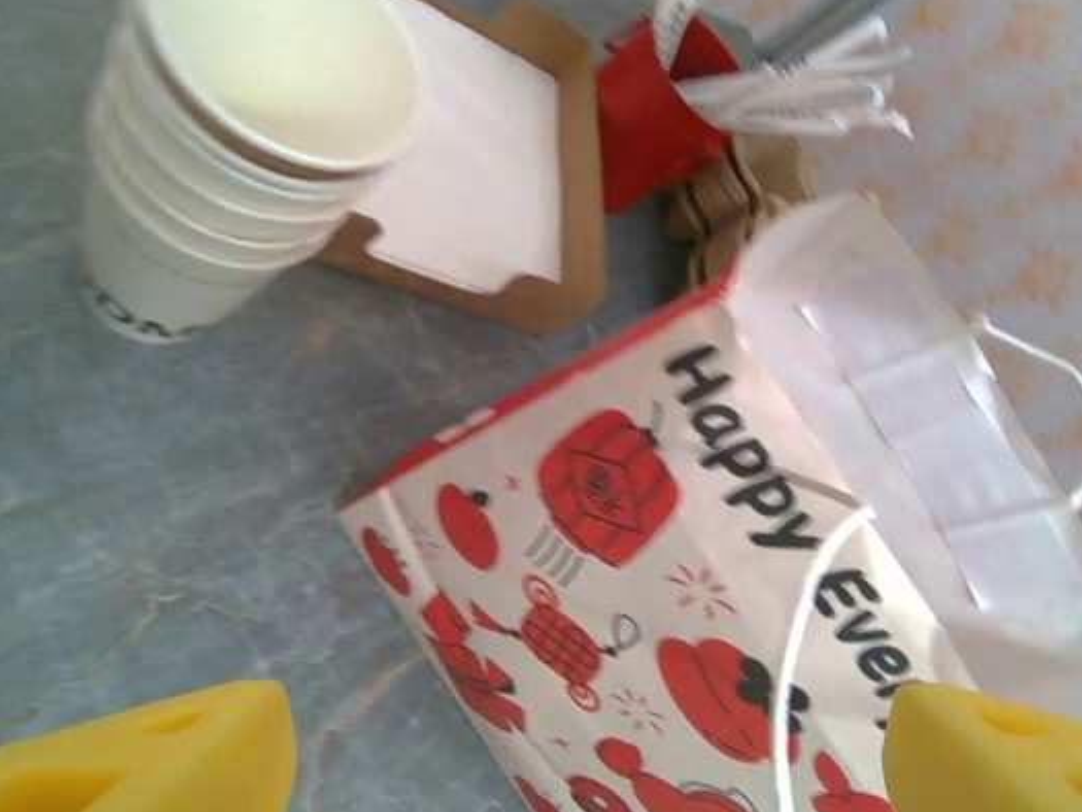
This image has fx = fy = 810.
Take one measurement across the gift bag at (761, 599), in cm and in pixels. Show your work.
Physical span ≈ 28.0 cm
Edges: (505, 769), (1021, 428)
Apparent span = √((1021 - 505)² + (769 - 428)²) = 618 px
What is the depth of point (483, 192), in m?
0.502
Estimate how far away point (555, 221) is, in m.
0.536
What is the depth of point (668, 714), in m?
0.293
